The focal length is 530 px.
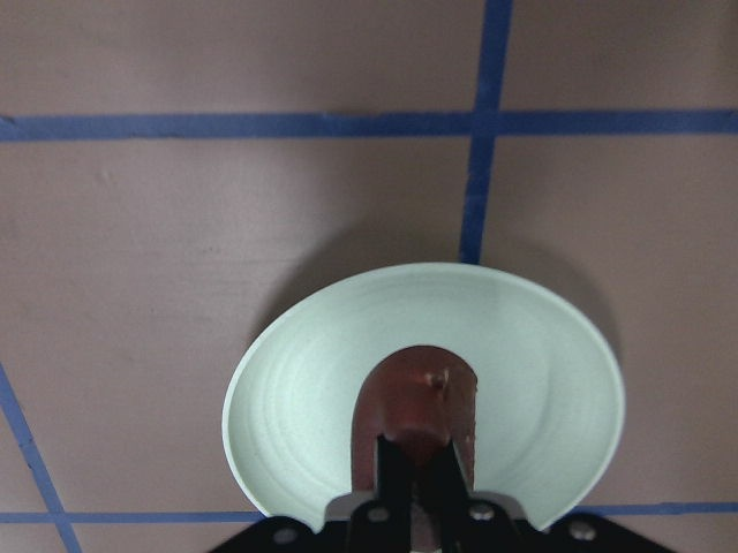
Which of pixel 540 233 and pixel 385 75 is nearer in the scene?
pixel 385 75

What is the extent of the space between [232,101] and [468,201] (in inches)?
4.15

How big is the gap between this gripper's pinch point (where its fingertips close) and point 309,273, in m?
0.12

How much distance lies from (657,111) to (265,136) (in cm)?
15.8

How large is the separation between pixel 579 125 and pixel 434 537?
165 mm

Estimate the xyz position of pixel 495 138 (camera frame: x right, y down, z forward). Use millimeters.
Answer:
(50, -57, 218)

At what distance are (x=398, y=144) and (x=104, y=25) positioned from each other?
11.8 cm

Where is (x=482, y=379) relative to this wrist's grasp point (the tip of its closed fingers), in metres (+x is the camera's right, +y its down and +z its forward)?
(0.045, -0.005, 0.117)

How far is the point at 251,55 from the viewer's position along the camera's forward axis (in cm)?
20.1

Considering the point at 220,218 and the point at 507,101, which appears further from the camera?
the point at 220,218

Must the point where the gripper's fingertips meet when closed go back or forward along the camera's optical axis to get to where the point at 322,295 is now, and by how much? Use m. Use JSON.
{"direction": "forward", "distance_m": 0.066}

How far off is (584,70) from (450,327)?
0.412 ft

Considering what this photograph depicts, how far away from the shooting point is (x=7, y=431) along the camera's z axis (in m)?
0.30

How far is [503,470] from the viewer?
1.016ft

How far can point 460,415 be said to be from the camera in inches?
6.20

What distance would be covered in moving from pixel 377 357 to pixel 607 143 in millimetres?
143

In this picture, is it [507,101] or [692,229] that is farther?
[692,229]

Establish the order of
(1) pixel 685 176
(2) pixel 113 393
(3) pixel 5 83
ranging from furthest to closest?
(2) pixel 113 393, (1) pixel 685 176, (3) pixel 5 83

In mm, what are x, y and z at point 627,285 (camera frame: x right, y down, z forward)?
(121, 3, 254)

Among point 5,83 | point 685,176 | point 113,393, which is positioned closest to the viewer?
point 5,83

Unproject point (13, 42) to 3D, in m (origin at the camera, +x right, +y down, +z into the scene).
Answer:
(-0.133, -0.088, 0.198)

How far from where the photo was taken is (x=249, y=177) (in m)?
0.23

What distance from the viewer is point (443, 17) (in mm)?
195

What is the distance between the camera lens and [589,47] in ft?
0.66

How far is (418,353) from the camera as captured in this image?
16.4cm

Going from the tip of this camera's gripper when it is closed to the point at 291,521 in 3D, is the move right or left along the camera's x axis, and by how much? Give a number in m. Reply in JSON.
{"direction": "left", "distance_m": 0.029}

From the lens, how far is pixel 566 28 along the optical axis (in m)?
0.20
